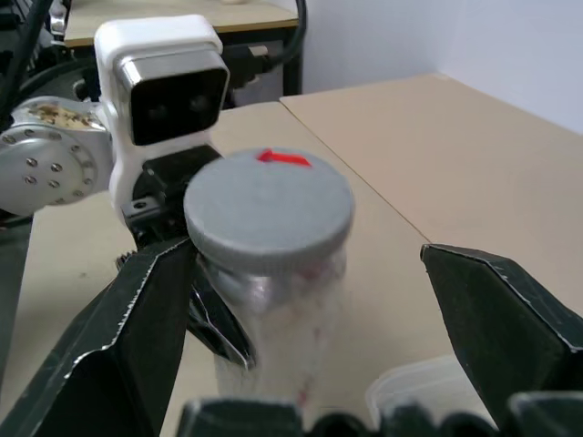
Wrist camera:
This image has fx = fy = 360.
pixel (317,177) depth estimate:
11 cm.
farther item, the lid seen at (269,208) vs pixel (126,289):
The lid seen at (269,208).
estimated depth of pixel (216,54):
14 cm.
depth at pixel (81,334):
6 cm.
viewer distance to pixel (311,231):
9 cm.
